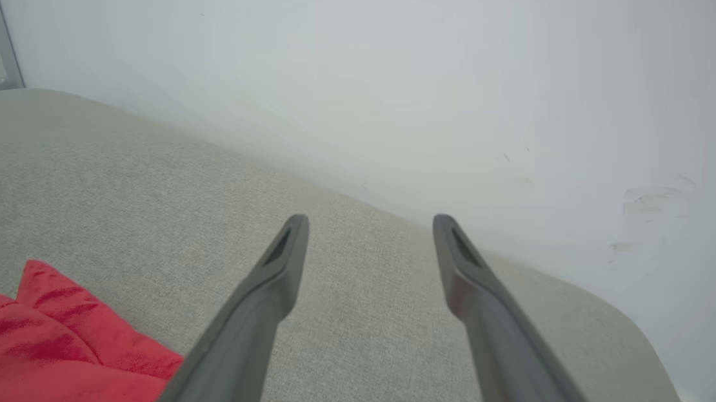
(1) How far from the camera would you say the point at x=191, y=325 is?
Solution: ~9.9 inches.
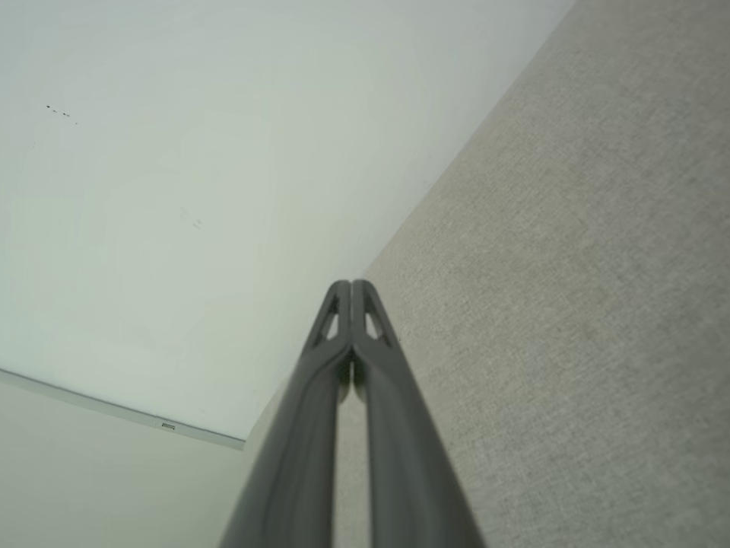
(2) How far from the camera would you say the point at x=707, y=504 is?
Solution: ~4.8 inches.
